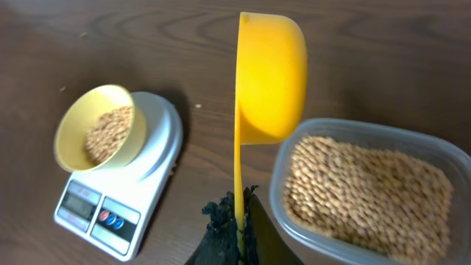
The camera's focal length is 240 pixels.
Input: would the yellow bowl at pixel x=107, y=98 be more than 9 cm across
Output: yes
Input: which of the yellow scoop at pixel x=272, y=54 and the yellow bowl at pixel x=107, y=98 does the camera see from farther away
Answer in a sentence.
Output: Between the yellow scoop at pixel x=272, y=54 and the yellow bowl at pixel x=107, y=98, the greater distance from the camera belongs to the yellow bowl.
Input: Looking at this photo, what's the depth of the white scale? Answer in a sentence.
Output: The depth of the white scale is 32.5 cm.
